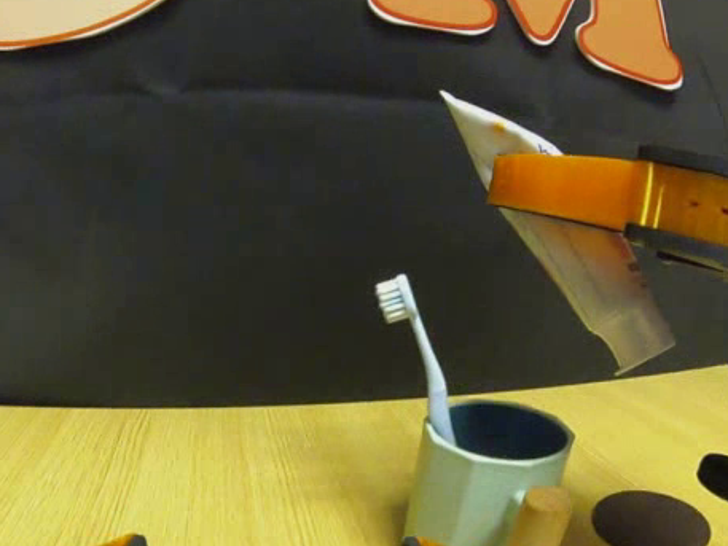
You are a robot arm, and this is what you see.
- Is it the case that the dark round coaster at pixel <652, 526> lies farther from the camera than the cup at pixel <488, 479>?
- Yep
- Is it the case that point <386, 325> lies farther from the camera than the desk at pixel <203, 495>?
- Yep
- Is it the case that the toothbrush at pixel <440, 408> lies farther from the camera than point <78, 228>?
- Nope
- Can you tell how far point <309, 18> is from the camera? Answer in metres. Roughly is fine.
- 0.39 metres
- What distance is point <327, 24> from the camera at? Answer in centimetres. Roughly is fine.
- 40 centimetres
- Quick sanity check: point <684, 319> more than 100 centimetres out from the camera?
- Nope
